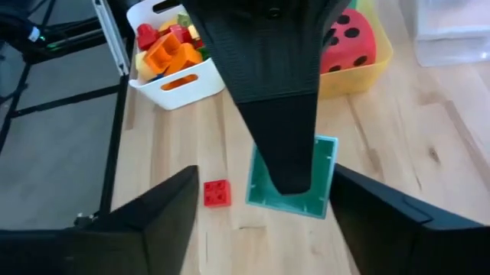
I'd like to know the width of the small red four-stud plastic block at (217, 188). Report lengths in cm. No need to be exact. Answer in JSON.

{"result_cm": 3}

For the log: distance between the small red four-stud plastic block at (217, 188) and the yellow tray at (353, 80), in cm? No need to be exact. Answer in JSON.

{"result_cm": 23}

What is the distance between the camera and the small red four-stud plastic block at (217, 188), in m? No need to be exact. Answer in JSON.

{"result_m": 0.33}

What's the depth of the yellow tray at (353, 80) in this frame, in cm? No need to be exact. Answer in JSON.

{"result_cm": 33}

